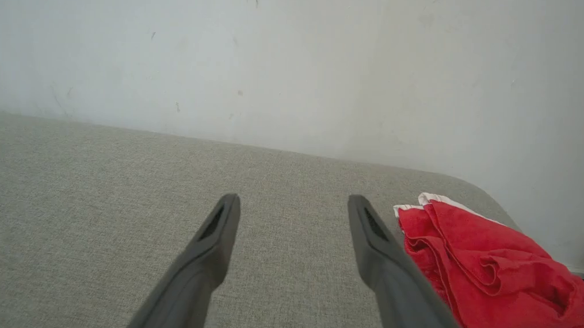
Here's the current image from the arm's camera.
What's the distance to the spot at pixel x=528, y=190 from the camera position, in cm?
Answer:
57.3 centimeters
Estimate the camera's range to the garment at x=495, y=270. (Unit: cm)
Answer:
22.0 centimeters
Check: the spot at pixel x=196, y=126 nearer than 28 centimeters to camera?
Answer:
no
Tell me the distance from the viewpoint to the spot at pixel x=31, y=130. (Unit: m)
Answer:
0.402 meters
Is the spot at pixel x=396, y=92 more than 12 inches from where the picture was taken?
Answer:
yes
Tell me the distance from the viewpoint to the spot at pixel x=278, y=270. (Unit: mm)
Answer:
243 millimeters
